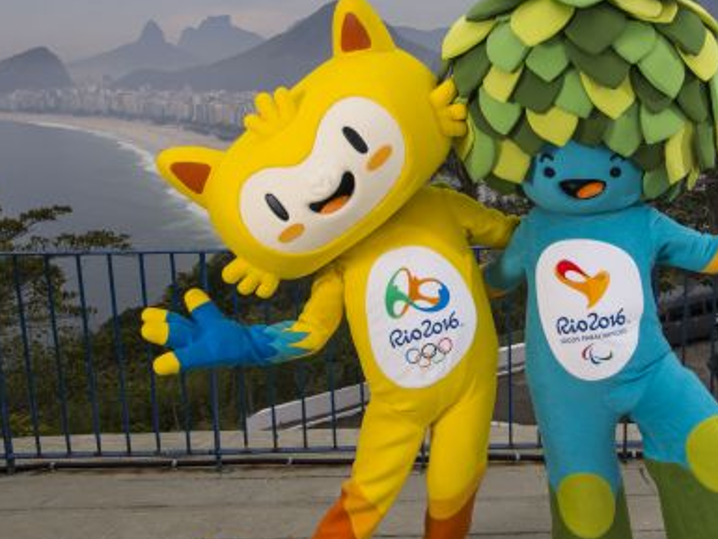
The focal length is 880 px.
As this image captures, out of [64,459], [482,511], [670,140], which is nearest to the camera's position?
[670,140]

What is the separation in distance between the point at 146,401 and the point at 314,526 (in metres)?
18.2

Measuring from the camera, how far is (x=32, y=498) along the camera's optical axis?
4.44m

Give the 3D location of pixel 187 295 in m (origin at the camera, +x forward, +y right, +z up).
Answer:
(2.88, -0.54, -0.08)

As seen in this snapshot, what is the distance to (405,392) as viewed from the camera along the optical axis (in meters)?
2.84

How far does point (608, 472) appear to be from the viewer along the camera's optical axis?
2786mm

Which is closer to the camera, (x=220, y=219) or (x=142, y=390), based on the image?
(x=220, y=219)

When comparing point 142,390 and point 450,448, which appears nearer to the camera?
point 450,448

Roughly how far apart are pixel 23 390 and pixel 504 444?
20134 millimetres

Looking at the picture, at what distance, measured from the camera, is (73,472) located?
477 cm

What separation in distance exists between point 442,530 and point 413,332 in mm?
753

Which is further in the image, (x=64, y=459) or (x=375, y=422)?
(x=64, y=459)

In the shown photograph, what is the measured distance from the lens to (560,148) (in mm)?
2611

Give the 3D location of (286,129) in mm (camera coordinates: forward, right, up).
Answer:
(2688, -216, 423)

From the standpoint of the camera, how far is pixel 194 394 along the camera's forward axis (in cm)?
2216

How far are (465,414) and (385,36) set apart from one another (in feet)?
4.17

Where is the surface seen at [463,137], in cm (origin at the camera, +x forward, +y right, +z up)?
(280, 34, 43)

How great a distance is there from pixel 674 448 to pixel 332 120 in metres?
1.45

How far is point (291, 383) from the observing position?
2459 centimetres

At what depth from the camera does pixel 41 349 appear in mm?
23268

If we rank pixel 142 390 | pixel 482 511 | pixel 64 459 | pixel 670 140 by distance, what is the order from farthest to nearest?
pixel 142 390 > pixel 64 459 > pixel 482 511 > pixel 670 140

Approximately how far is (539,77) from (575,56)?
4.6 inches

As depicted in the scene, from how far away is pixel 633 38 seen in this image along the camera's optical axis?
8.11 feet
